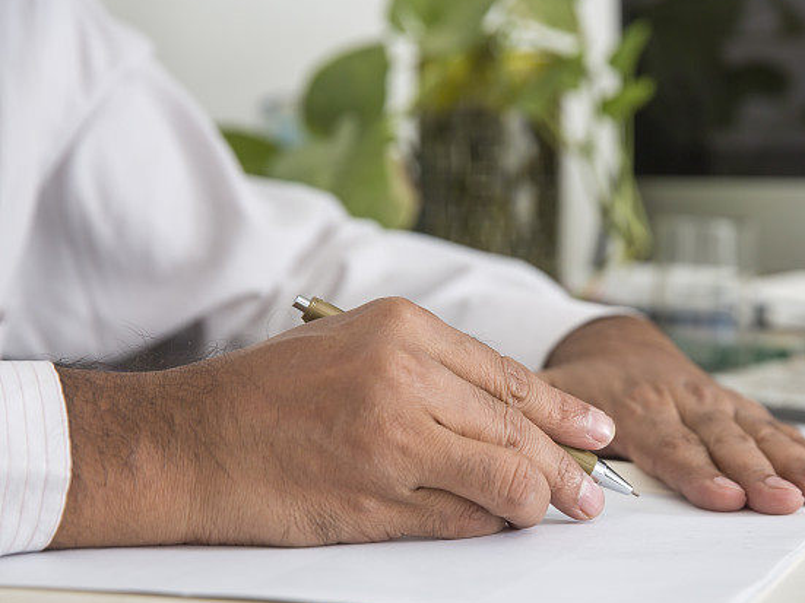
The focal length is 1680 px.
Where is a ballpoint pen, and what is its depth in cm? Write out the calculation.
Position in the image: (579, 456)
Opposite edges: (298, 298), (637, 494)
Span in the image = √((637 − 298)² + (494 − 298)²) = 392 px
Real span ≈ 12.5 cm
Depth = focal length × real span / span in the image = 1680 × 12.5 / 392 = 53.6 cm
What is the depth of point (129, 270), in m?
0.752
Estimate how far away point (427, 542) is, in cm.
49.5
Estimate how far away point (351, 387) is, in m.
0.486
